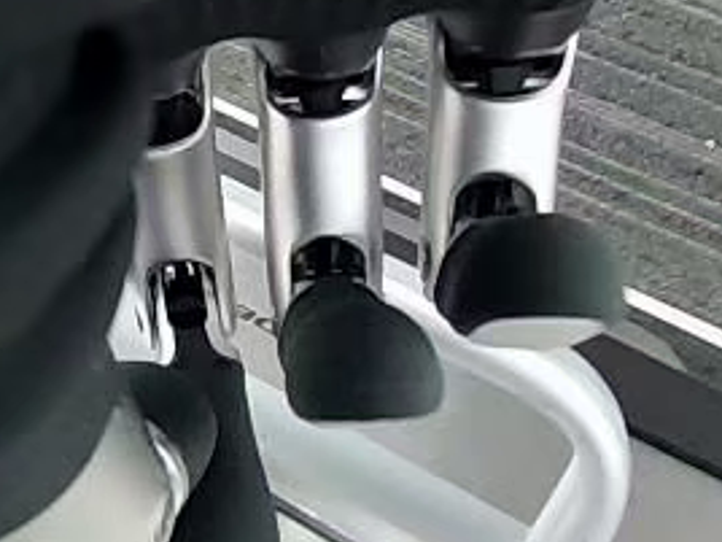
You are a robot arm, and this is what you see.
Distance of the spot at (x=359, y=133) from camera < 300 millimetres? Return a boolean. Answer: True
Depth reading at the spot at (x=526, y=106), in millimeters? Digits only. Answer: 126
which one is more distant the spot at (x=57, y=230) or the spot at (x=200, y=470) Answer: spot at (x=200, y=470)
Say the depth of the spot at (x=184, y=462). In millimeters, please. Digits only. Answer: 99
